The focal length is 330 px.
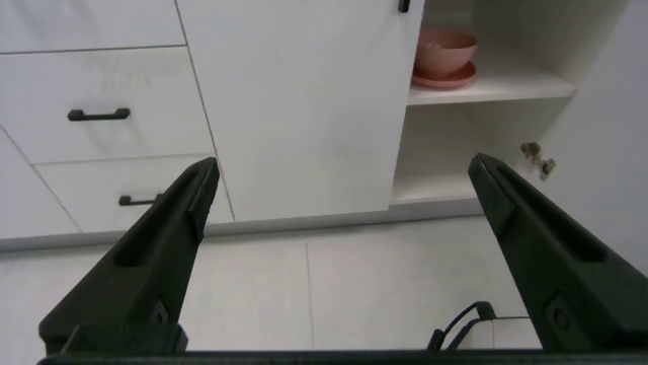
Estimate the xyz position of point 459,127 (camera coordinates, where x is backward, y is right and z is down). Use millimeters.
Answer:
(-1024, 411, -185)

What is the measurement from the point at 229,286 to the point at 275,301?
0.120 meters

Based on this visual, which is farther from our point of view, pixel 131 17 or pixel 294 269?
pixel 294 269

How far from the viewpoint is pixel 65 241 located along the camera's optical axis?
85.7cm

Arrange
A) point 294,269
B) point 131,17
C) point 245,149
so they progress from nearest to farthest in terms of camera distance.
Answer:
point 131,17 < point 245,149 < point 294,269

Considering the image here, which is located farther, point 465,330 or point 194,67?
point 465,330

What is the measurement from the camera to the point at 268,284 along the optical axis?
0.791 meters

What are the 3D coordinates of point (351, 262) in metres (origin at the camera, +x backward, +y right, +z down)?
(-0.833, 0.066, 0.186)

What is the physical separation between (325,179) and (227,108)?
0.847 ft

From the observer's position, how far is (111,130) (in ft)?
2.018

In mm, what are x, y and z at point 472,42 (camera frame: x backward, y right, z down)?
(-697, 308, -305)

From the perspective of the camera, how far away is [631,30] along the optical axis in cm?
57.8

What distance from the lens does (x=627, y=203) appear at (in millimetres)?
630

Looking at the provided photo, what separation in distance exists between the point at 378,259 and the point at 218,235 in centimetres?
42.3

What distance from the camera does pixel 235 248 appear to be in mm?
859

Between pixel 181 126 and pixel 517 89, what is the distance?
2.201ft

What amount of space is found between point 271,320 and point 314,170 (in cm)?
34.2

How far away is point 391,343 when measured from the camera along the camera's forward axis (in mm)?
696

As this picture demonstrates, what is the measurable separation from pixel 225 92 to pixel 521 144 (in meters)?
0.721

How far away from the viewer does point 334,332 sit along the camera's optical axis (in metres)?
0.716

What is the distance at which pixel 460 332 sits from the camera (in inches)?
28.13

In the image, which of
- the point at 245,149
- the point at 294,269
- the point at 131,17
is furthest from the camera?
the point at 294,269

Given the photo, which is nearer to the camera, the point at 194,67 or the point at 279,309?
the point at 194,67
